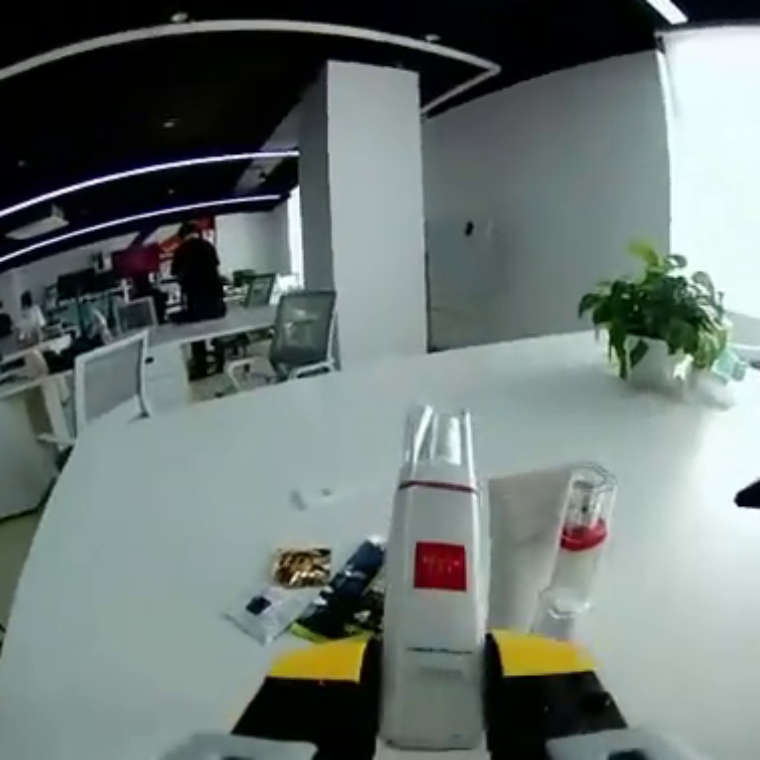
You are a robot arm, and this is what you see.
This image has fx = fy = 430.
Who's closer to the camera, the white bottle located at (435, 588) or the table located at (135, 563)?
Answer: white bottle
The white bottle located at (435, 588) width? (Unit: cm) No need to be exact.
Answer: 3
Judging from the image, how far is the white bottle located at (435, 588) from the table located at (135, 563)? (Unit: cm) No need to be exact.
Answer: 49
